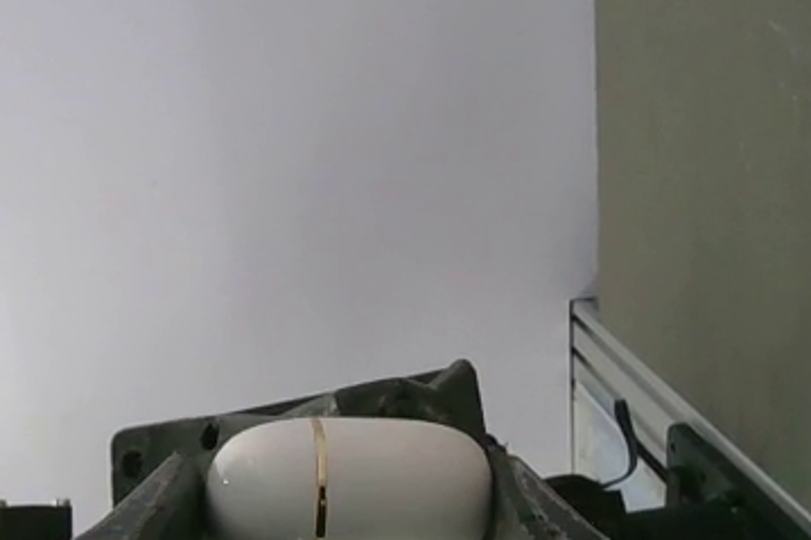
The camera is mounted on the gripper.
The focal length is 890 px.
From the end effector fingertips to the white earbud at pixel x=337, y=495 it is 2.4 centimeters.
